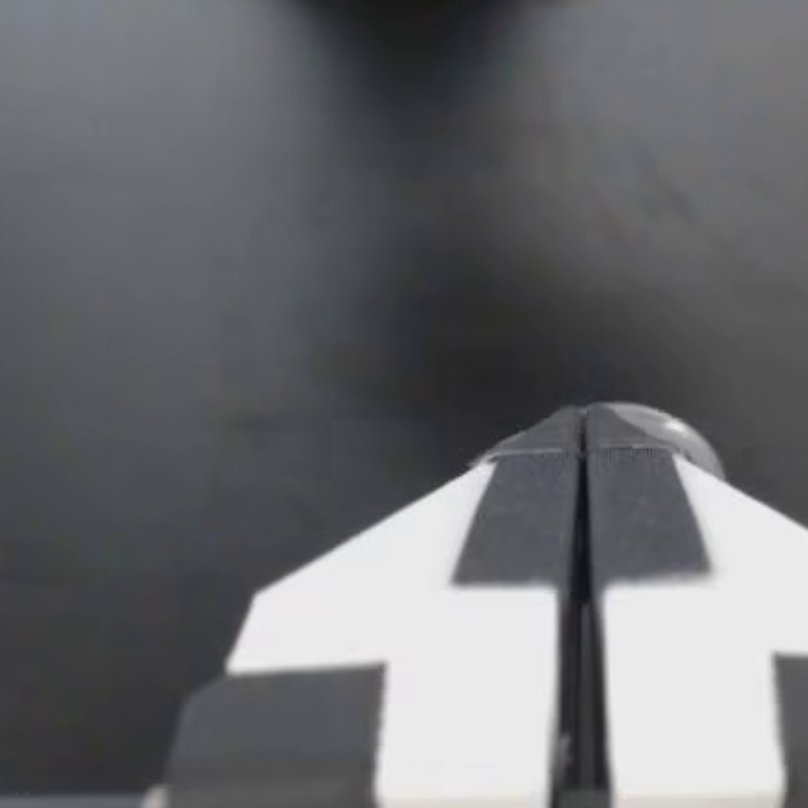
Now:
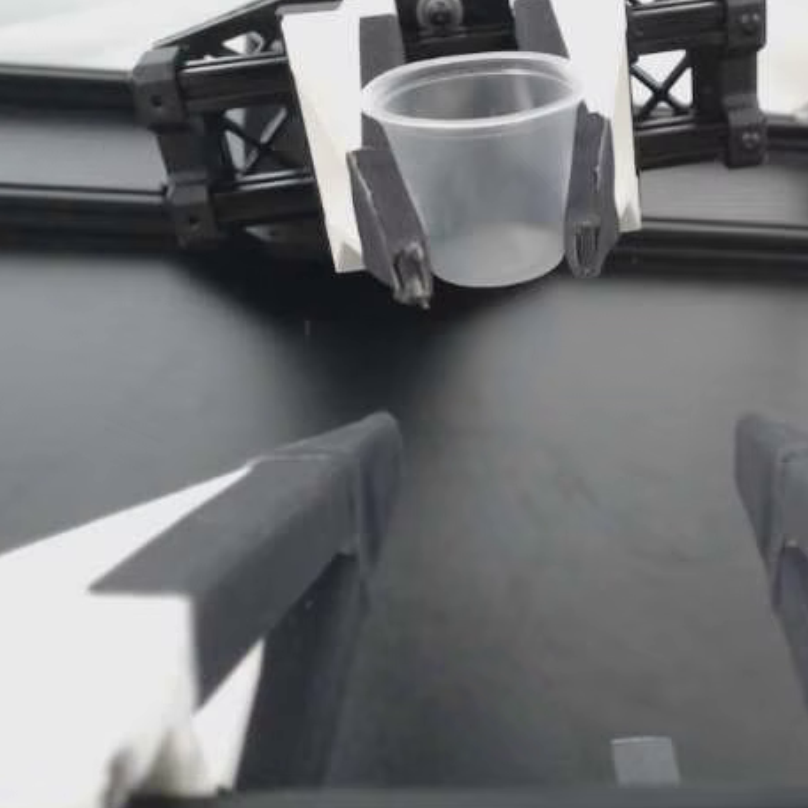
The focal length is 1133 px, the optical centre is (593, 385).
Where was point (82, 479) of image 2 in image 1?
[68, 193]
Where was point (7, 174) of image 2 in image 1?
out of view
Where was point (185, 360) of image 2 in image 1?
[182, 31]
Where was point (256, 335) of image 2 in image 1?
out of view
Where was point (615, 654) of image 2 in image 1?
[715, 421]
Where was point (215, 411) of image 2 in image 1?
[222, 101]
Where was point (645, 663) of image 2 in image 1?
[751, 432]
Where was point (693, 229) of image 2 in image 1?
out of view
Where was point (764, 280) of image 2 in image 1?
out of view
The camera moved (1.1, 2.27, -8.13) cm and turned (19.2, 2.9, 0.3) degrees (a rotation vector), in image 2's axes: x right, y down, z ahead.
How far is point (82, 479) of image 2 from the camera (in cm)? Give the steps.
In image 1: (68, 193)
Lens distortion: small
Without the rotation = (68, 193) rotated by (-19.2, -2.9, -0.3) degrees = (-4, 579)
Shift in y = 579 − 479 = 100 px
Pixels from centre = 579 − 385 = 194 px
Depth = (focal length × move down − pixels from centre × move ahead) / shift = (1133 × 2.27 − 194 × (-8.13)) / 100 = (2571.91 − (-1577.22)) / 100 = 4149.13 / 100 = 41.5 cm
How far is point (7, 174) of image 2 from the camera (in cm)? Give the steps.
In image 1: out of view, so can't triangulate
Depth ≈ 61.4 cm
